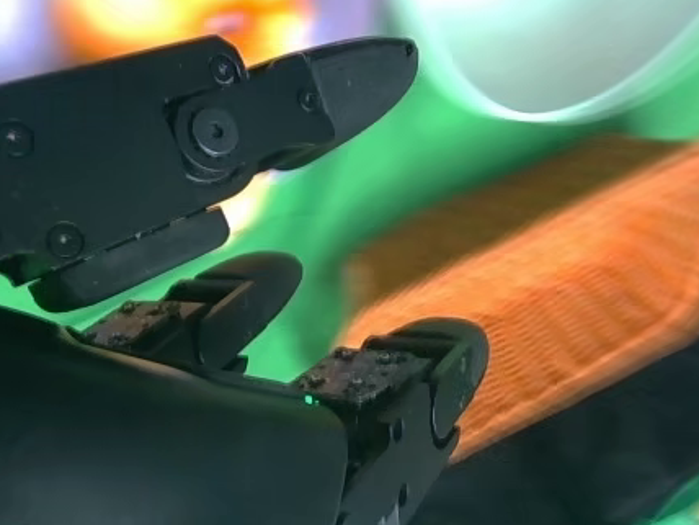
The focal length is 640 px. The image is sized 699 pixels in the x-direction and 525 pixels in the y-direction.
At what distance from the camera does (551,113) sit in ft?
0.938

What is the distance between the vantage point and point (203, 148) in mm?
81

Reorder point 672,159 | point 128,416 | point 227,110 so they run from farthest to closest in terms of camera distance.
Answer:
point 672,159
point 227,110
point 128,416

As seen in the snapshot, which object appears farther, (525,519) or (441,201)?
(525,519)

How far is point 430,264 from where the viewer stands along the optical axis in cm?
36.3

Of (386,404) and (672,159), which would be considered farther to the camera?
(672,159)

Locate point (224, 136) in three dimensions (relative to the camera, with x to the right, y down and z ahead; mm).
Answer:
(-16, -16, 83)

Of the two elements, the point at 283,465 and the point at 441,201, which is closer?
the point at 283,465

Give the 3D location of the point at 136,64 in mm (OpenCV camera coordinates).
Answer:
(-25, -23, 76)

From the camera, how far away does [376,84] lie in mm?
102

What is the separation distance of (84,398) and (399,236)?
0.356 m

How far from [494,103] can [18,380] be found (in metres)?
0.255

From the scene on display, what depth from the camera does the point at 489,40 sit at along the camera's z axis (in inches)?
12.05

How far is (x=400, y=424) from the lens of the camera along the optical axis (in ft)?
0.323

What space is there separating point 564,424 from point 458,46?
2.355ft

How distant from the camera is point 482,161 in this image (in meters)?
0.418

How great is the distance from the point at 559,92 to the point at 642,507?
0.705 m

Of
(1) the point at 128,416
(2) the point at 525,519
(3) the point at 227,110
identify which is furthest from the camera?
(2) the point at 525,519

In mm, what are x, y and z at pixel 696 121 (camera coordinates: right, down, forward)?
(268, -108, 485)

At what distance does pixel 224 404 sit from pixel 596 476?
0.880 metres

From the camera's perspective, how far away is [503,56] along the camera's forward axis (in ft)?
0.995

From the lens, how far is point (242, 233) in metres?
0.364
